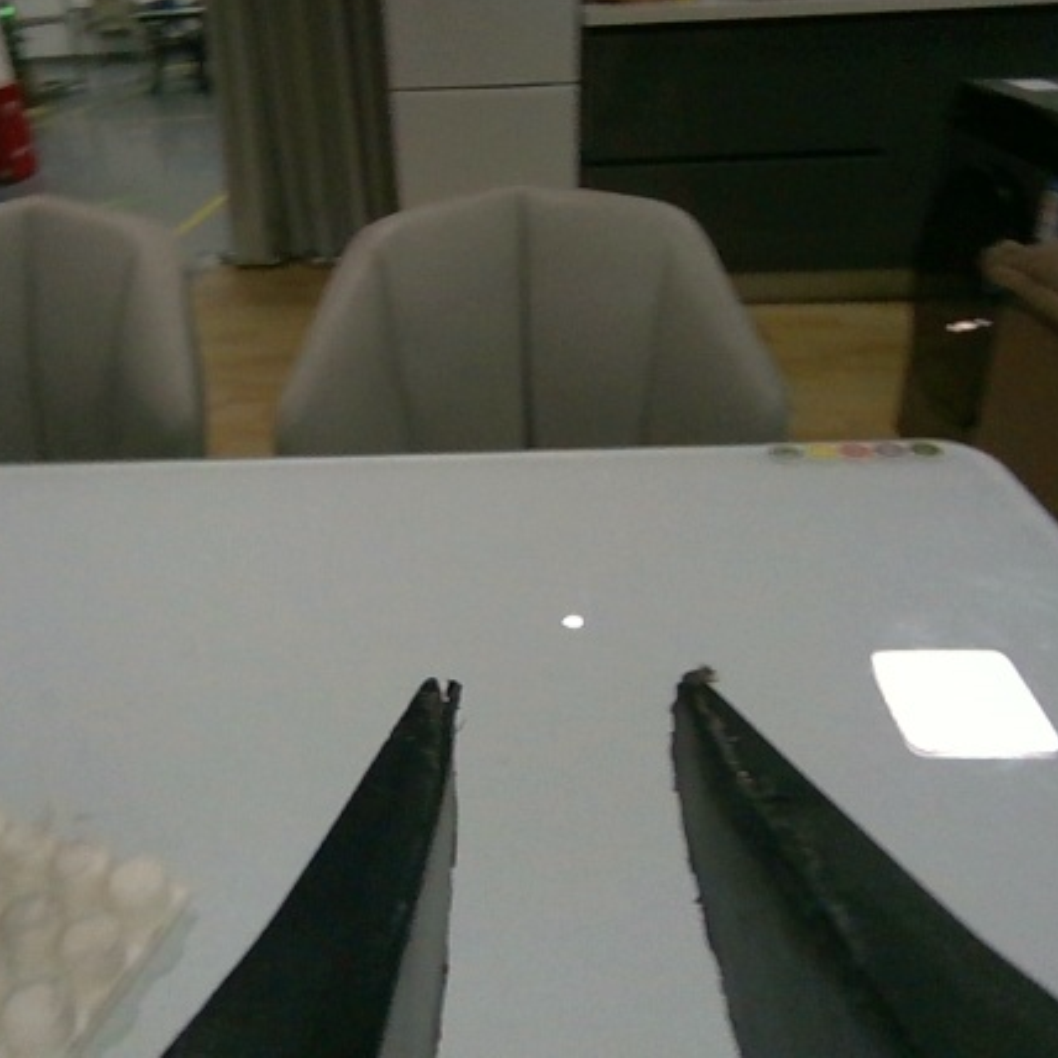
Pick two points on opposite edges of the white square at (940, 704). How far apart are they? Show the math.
True span ≈ 8.3 cm
Edge pixels: (886, 704), (1036, 704)
Apparent span = 1036 - 886 = 150 px
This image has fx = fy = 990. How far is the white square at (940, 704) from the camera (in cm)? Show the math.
Depth = focal length · true span / apparent span = 990 · 8.3 / 150 = 54.8 cm
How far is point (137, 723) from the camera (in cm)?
57.3
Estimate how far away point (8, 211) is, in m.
1.015
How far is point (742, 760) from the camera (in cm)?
8.3
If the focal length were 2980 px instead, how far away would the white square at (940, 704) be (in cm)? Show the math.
Depth = focal length · true span / apparent span = 2980 · 8.3 / 150 = 164.9 cm
